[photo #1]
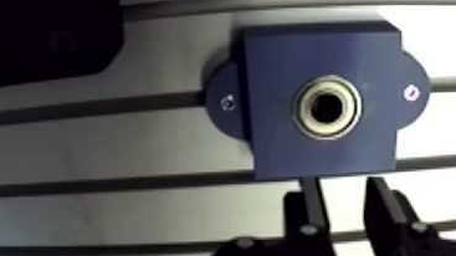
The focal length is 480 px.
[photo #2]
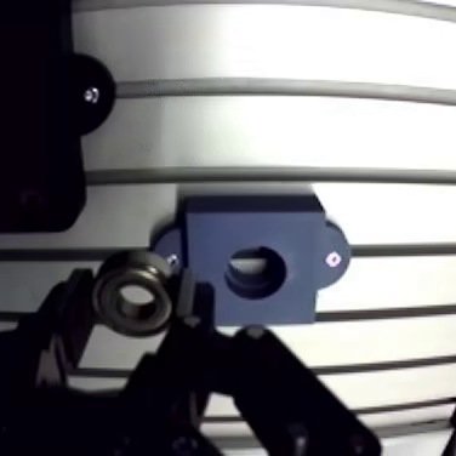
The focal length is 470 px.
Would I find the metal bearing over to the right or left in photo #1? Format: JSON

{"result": "right"}

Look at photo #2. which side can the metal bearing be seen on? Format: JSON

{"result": "left"}

